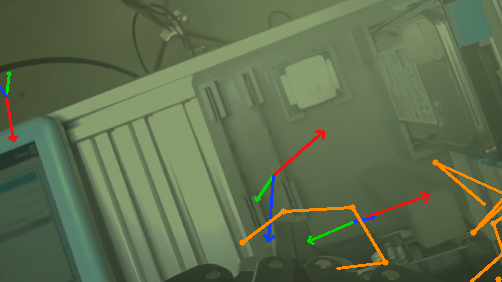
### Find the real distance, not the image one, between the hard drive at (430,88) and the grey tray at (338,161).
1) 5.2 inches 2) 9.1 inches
1) 5.2 inches

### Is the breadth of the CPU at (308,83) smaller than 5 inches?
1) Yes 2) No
1) Yes

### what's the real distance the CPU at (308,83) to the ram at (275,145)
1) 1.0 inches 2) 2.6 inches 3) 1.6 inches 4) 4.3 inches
2) 2.6 inches

